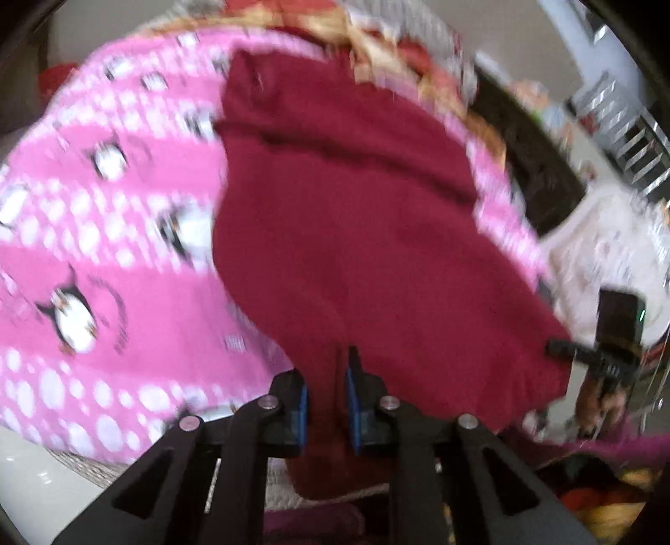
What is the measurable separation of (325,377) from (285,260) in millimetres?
93

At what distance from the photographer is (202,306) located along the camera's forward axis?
6.23 inches

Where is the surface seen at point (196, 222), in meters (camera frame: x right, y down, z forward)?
(-0.098, -0.049, 0.176)

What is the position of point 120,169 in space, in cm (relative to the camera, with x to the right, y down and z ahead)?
(-17.5, -10.1, 15.2)

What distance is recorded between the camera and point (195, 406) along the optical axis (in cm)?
13.3

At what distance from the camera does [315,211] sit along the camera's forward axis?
20.5cm

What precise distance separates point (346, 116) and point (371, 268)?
20.9 centimetres

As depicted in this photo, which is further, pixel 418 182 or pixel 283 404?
pixel 418 182

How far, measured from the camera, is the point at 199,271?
0.542ft

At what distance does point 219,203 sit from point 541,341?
32.5 centimetres

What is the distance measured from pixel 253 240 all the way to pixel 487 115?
1.512 meters

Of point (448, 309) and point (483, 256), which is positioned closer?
point (448, 309)

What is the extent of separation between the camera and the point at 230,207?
0.588 ft

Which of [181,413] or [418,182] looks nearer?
[181,413]

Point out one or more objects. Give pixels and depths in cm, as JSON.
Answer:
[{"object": "pink penguin blanket", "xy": [104, 250], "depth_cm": 13.3}, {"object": "dark red cloth garment", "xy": [355, 235], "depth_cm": 20.9}]

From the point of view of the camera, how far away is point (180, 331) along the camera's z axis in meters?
0.146

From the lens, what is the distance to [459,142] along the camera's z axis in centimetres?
36.0

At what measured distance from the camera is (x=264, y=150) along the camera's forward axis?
214 millimetres
